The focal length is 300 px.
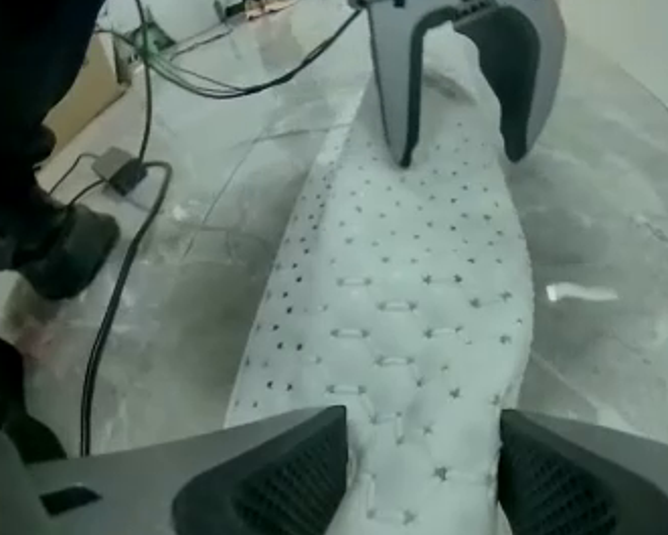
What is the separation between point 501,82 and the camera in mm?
161

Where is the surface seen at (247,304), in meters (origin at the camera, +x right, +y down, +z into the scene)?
(-0.061, 0.026, 0.219)

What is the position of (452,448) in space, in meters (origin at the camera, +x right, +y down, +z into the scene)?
(0.033, 0.055, 0.079)

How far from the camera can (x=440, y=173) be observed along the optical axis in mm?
181

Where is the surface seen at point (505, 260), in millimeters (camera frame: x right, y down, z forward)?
(75, -3, 120)

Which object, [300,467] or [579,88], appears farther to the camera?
[579,88]

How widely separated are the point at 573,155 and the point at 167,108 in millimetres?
776

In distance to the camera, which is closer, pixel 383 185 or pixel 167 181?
pixel 383 185

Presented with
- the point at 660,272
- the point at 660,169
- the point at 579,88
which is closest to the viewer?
the point at 660,272

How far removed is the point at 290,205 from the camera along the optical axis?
0.269 meters

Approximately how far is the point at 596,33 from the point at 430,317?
24.84 inches

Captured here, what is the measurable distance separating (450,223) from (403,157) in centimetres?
6.0

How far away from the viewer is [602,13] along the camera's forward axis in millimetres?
288

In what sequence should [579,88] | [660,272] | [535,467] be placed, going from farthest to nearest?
1. [579,88]
2. [660,272]
3. [535,467]

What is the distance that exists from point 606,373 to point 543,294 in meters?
0.057

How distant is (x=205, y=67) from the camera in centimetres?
84.2

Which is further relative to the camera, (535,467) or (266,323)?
(266,323)

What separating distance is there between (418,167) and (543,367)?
0.464 ft

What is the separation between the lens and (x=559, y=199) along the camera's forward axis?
0.182 metres

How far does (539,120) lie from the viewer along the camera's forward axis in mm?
147

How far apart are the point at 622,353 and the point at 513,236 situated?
94mm

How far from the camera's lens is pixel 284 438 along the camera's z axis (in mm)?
77

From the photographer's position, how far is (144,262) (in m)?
0.296
